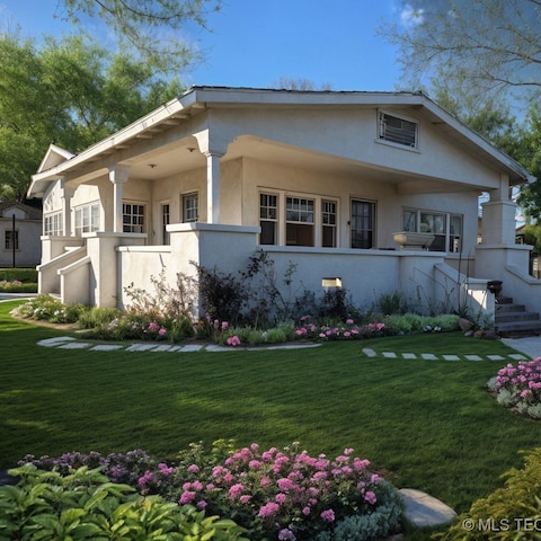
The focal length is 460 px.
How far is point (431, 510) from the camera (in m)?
2.629
